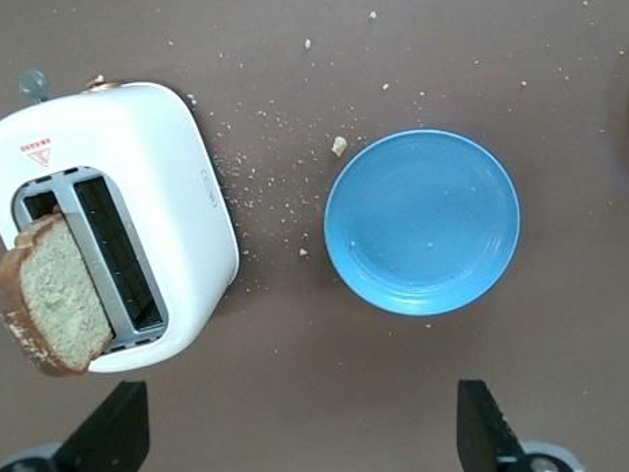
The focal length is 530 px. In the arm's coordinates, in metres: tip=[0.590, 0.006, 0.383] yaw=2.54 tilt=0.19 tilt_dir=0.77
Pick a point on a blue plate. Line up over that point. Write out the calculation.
Blue plate: pixel (422, 214)
Where the gripper would land: (341, 148)
Offset right in the picture ≈ 0.083 m
Offset up in the picture ≈ -0.069 m
Picture right, in the arm's axes = (cos(yaw), sin(yaw)) = (cos(2.54), sin(2.54)) = (-0.824, 0.566)
Picture up, in the arm's axes = (-sin(yaw), cos(yaw)) = (-0.566, -0.824)
Move = offset right * picture right + offset up * picture up = 0.083 * (-0.824, 0.566) + (-0.069) * (-0.566, -0.824) = (-0.029, 0.104) m
Target = tip + move = (0.590, 0.006) + (-0.029, 0.104) = (0.561, 0.110) m
Length of the move = sqrt((-0.029)^2 + 0.104^2) = 0.108 m
Lined up already (within 0.02 m)? 0.108 >= 0.02, so no
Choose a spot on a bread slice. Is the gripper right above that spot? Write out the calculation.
Bread slice: pixel (54, 315)
Where the gripper would land: (341, 148)
Offset right in the picture ≈ -0.193 m
Offset up in the picture ≈ -0.071 m
Picture right, in the arm's axes = (cos(yaw), sin(yaw)) = (cos(2.54), sin(2.54)) = (-0.824, 0.566)
Picture up, in the arm's axes = (-sin(yaw), cos(yaw)) = (-0.566, -0.824)
Move = offset right * picture right + offset up * picture up = -0.193 * (-0.824, 0.566) + (-0.071) * (-0.566, -0.824) = (0.199, -0.051) m
Target = tip + move = (0.590, 0.006) + (0.199, -0.051) = (0.789, -0.045) m
Length of the move = sqrt(0.199^2 + (-0.051)^2) = 0.205 m
Lined up (within 0.02 m)? 0.205 >= 0.02, so no
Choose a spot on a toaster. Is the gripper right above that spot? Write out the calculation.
Toaster: pixel (111, 153)
Where the gripper would land: (341, 148)
Offset right in the picture ≈ -0.162 m
Offset up in the picture ≈ 0.032 m
Picture right, in the arm's axes = (cos(yaw), sin(yaw)) = (cos(2.54), sin(2.54)) = (-0.824, 0.566)
Picture up, in the arm's axes = (-sin(yaw), cos(yaw)) = (-0.566, -0.824)
Move = offset right * picture right + offset up * picture up = -0.162 * (-0.824, 0.566) + 0.032 * (-0.566, -0.824) = (0.115, -0.118) m
Target = tip + move = (0.590, 0.006) + (0.115, -0.118) = (0.705, -0.112) m
Length of the move = sqrt(0.115^2 + (-0.118)^2) = 0.165 m
Lined up (within 0.02 m)? 0.165 >= 0.02, so no
